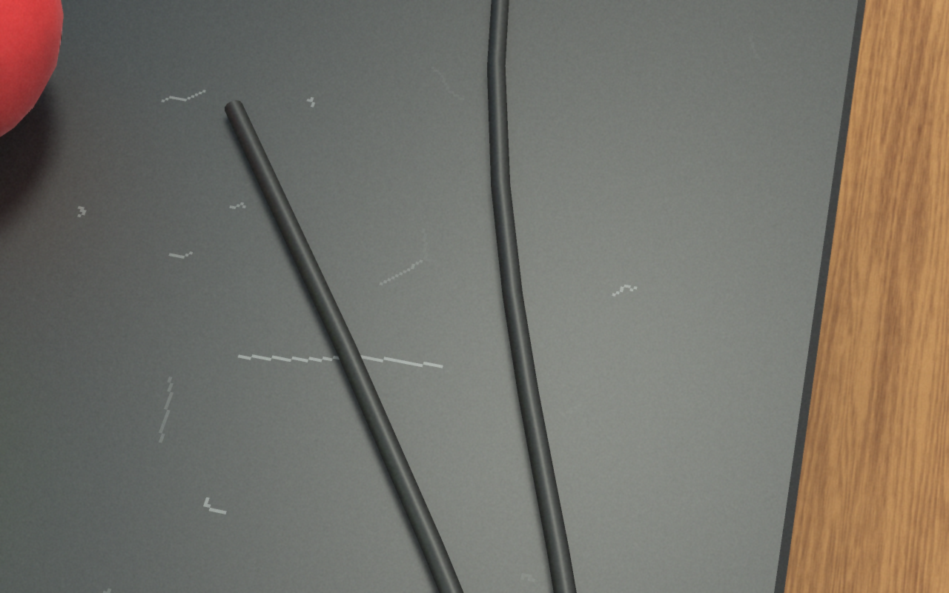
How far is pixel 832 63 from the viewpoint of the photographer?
1.281 feet

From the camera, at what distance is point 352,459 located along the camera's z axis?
335 millimetres

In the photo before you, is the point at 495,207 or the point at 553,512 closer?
the point at 553,512

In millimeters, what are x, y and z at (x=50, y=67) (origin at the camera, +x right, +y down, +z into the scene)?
(-88, -47, 362)

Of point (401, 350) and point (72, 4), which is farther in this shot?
point (72, 4)

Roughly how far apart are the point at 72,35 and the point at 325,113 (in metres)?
0.062

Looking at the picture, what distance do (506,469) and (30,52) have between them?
12.6 cm

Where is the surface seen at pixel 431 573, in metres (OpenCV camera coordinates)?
(-0.008, 0.051, 0.320)

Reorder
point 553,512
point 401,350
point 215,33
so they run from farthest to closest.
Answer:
point 215,33 > point 401,350 > point 553,512

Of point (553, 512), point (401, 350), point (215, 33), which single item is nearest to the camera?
point (553, 512)

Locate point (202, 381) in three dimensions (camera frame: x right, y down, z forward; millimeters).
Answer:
(-54, 17, 345)

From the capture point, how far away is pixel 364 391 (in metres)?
0.339

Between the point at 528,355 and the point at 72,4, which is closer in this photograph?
the point at 528,355

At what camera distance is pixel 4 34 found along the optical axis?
1.124 feet

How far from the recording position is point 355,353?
1.128ft

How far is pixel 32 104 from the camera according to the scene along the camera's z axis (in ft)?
1.196

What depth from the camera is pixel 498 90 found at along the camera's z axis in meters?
0.381

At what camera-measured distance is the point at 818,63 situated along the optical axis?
0.391 meters

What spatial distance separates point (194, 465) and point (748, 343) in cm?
11.2

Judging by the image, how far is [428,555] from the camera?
1.051 feet

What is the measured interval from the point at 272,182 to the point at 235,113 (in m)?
0.021

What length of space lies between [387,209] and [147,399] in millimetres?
65

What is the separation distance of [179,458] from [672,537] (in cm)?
9.5
